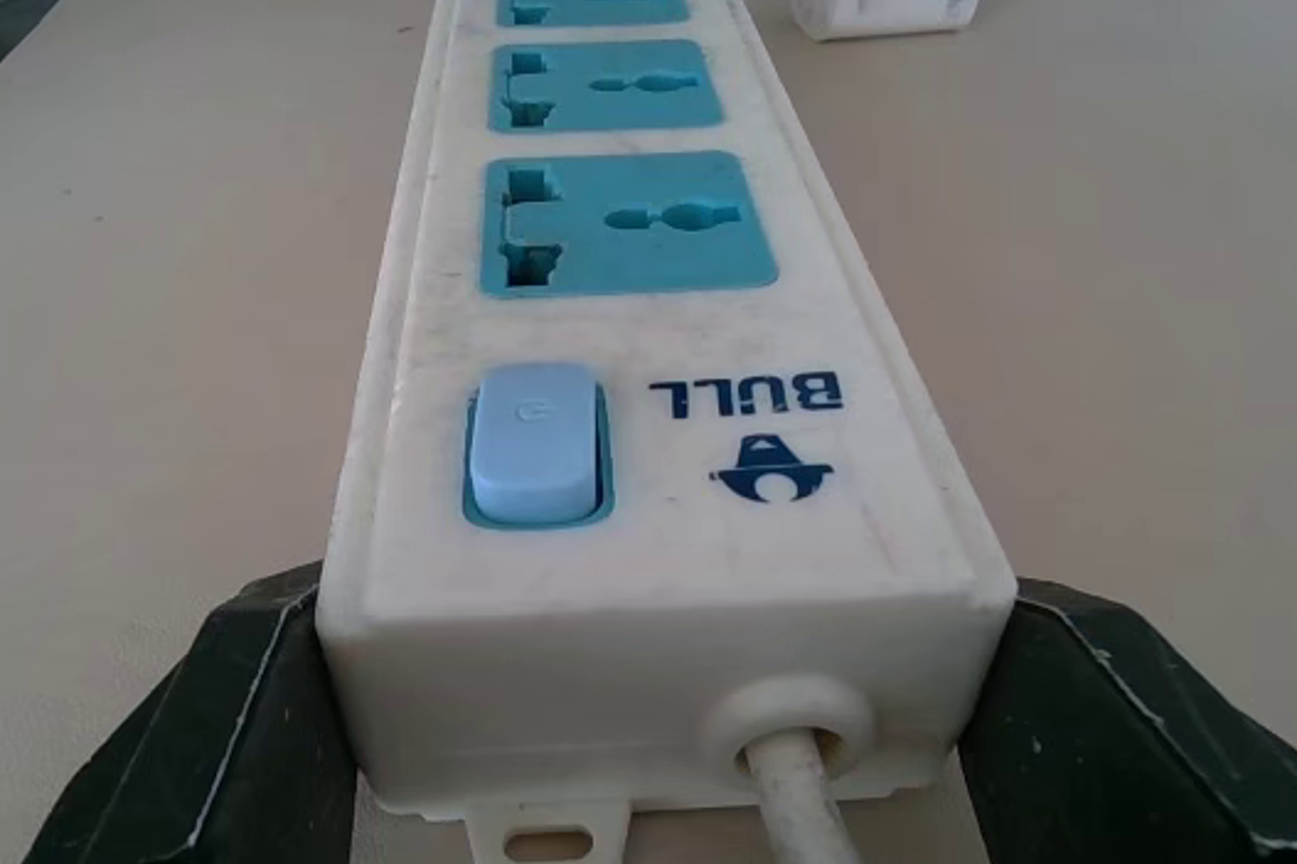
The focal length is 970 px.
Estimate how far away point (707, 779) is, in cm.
8.8
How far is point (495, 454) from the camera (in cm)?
8.2
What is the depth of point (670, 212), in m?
0.116
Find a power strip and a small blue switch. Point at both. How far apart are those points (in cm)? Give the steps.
Power strip: pixel (658, 523), depth ≈ 8.1 cm
Small blue switch: pixel (537, 434), depth ≈ 8.3 cm
Gap across the image ≈ 1.3 cm
Depth gap = 8.3 − 8.1 = 0.2 cm
Straight-line distance = √(gap across the image² + depth gap²) = √(1.3² + 0.2²) = 1.3 cm
